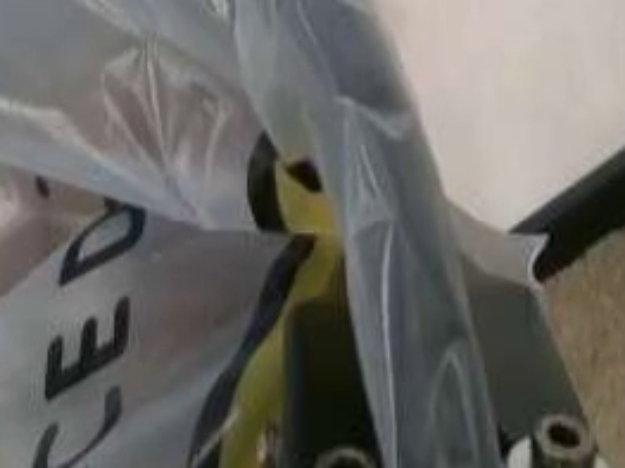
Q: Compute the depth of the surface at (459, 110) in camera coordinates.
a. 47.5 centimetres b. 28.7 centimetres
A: a
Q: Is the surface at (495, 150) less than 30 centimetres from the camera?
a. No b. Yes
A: a
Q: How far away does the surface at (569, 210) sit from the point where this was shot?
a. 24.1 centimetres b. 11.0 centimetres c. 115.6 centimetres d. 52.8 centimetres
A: d
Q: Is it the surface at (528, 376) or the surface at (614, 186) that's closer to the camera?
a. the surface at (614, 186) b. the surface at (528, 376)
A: b
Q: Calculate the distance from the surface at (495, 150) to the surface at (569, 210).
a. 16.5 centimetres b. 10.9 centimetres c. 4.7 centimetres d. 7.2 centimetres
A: d
